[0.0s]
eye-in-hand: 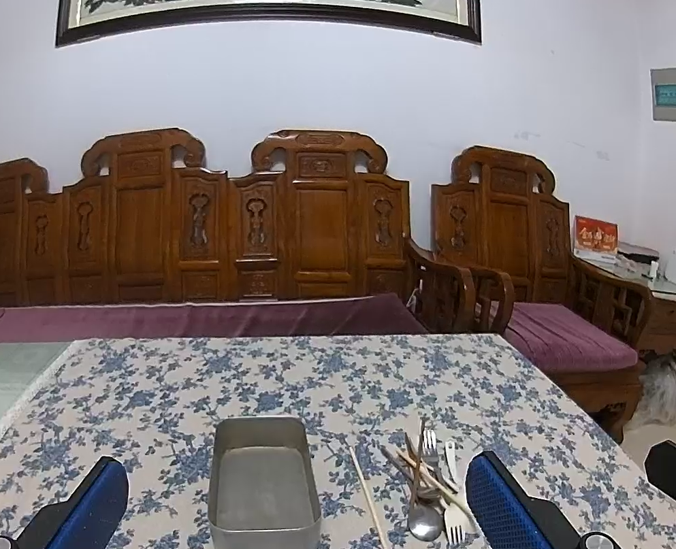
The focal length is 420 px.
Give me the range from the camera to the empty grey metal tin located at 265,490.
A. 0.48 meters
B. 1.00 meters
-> A. 0.48 meters
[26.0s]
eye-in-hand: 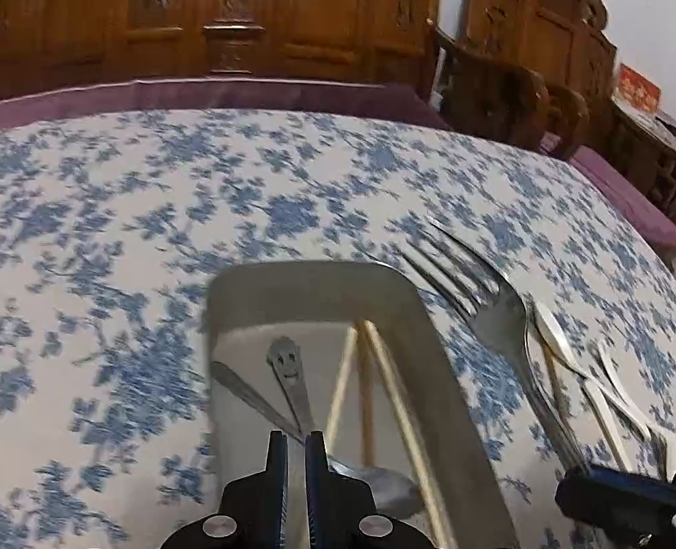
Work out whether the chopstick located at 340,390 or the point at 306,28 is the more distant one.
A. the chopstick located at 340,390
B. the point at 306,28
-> B. the point at 306,28
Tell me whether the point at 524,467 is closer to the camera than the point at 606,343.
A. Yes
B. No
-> A. Yes
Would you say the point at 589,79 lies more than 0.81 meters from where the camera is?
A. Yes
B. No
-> A. Yes
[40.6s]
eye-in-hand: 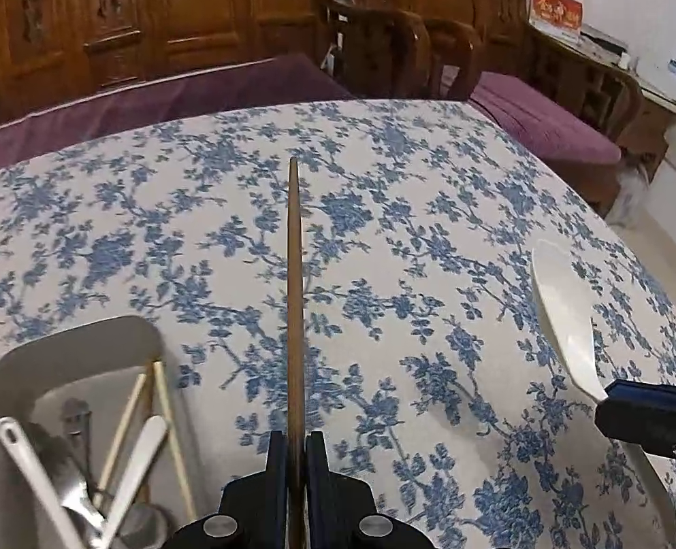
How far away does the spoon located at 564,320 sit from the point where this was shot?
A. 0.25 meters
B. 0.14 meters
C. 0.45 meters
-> B. 0.14 meters
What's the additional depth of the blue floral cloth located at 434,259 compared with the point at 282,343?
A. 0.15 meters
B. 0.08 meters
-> B. 0.08 meters
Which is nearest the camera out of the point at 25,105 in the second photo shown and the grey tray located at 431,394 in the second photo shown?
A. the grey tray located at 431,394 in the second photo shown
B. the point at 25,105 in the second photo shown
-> A. the grey tray located at 431,394 in the second photo shown
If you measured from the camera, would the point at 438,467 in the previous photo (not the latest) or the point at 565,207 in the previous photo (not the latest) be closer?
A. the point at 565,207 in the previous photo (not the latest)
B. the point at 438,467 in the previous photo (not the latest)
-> B. the point at 438,467 in the previous photo (not the latest)
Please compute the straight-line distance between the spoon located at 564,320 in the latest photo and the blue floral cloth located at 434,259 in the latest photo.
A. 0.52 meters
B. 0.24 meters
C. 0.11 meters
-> B. 0.24 meters
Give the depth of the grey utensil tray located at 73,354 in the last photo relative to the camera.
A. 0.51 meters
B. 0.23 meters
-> B. 0.23 meters
